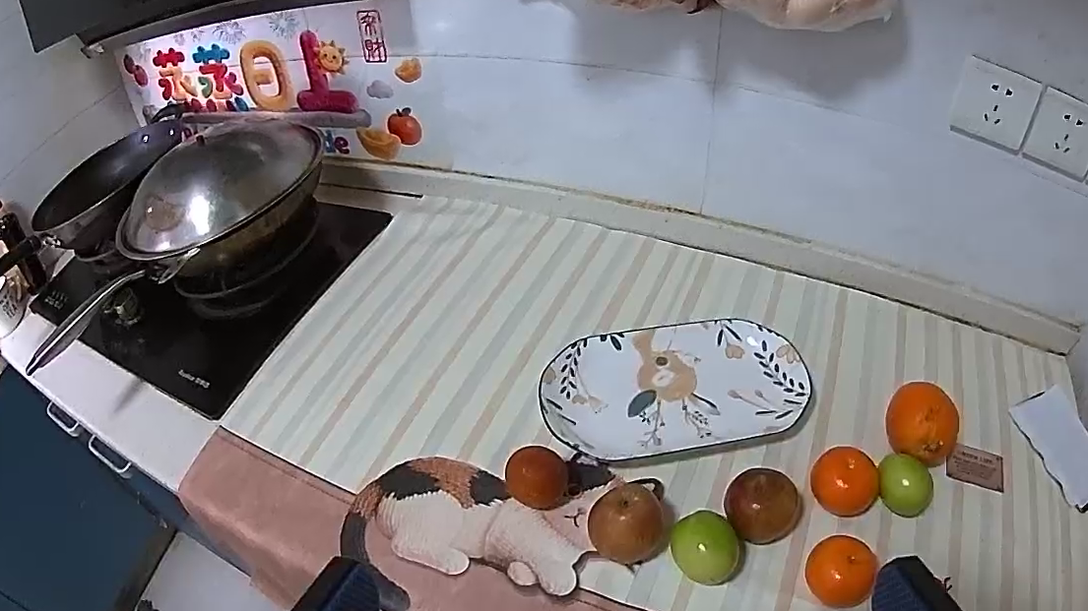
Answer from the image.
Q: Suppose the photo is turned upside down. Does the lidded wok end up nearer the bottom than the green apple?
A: yes
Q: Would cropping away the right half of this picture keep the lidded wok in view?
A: yes
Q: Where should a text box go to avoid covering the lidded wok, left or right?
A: right
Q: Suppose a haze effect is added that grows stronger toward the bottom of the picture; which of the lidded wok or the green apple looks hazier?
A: the green apple
